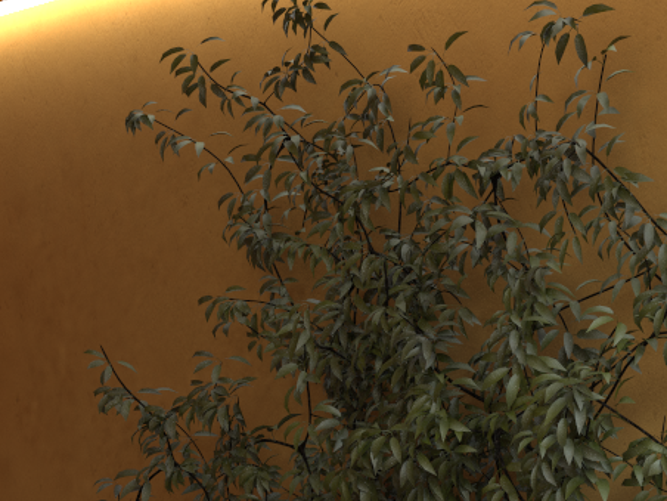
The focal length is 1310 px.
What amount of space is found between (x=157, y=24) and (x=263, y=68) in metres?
0.62

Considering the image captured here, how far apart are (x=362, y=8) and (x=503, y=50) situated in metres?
0.58

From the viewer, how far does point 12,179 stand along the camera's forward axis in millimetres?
5471

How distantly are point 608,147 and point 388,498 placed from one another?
1.23m

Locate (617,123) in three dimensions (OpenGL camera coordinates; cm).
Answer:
(76, 34, -365)

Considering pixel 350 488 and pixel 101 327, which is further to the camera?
pixel 101 327

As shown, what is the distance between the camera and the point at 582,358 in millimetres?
3444

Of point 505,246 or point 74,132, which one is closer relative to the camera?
point 505,246

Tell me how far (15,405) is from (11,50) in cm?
152

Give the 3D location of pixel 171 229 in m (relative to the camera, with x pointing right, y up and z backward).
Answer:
(-0.59, 0.08, -4.78)

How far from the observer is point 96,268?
5.05 meters

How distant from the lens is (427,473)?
341 cm

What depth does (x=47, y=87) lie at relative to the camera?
537 cm

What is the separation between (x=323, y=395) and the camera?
422 cm

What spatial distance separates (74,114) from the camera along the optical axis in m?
5.23

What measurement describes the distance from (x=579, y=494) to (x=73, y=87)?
9.78 ft

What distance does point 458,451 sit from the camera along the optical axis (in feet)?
10.9

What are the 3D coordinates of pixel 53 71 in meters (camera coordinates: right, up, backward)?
(-1.15, 0.73, -5.35)

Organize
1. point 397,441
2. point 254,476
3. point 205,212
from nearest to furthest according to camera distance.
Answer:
1. point 397,441
2. point 254,476
3. point 205,212

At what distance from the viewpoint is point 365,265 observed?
375 cm

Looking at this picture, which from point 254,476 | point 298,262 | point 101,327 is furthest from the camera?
point 101,327

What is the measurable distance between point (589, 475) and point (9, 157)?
3.25 meters

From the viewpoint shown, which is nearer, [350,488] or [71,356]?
[350,488]
